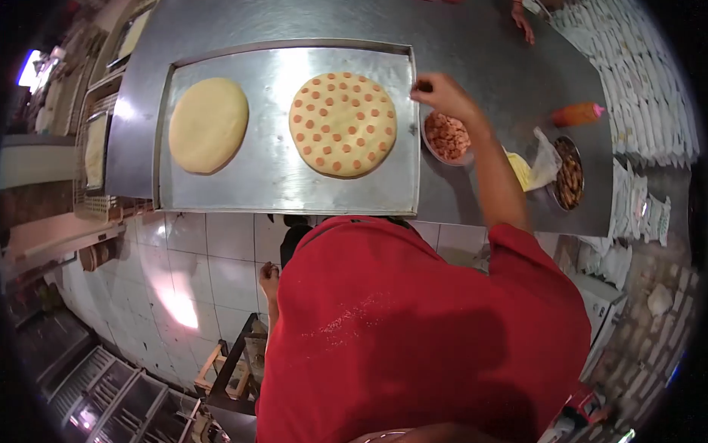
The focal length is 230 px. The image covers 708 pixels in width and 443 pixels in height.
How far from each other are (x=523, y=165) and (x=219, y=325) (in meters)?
2.099

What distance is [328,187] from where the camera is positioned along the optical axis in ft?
1.743

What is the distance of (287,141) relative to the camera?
0.517 meters

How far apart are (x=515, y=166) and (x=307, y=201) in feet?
1.913

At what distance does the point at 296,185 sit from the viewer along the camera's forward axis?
53.3 centimetres

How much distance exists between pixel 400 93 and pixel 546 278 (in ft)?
1.676

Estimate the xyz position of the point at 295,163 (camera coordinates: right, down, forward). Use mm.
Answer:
(-137, -137, 526)

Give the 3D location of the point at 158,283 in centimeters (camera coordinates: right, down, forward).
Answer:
(-165.9, 54.3, 140.5)

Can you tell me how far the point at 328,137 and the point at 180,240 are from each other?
151.5cm

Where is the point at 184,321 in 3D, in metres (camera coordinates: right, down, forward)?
(-1.473, 0.885, 1.491)

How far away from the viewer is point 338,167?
492 mm

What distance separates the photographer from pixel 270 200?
1.756 ft

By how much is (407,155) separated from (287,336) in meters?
0.456

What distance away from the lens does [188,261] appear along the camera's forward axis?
138.7 centimetres

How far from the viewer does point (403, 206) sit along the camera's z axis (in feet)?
1.788

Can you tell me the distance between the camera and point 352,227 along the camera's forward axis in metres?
0.392

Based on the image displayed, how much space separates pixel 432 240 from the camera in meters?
1.466

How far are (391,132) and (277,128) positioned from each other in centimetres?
27.0
